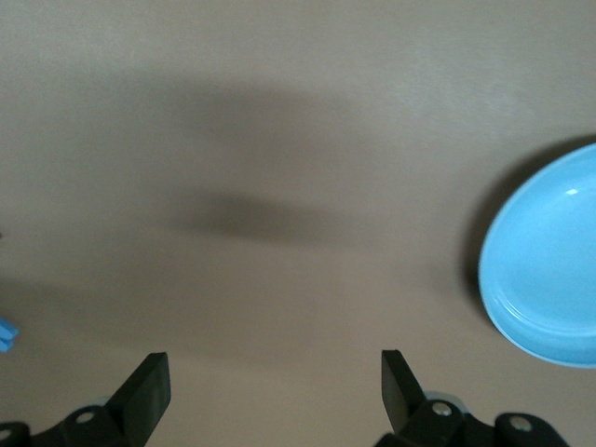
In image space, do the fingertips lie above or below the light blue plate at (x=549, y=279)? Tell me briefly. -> In the photo, the fingertips are below the light blue plate at (x=549, y=279).
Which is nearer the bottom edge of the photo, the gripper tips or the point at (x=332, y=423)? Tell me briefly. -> The point at (x=332, y=423) is nearer the bottom of the photo than the gripper tips.
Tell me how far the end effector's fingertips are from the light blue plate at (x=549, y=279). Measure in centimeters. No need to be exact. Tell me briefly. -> Something like 27 cm.
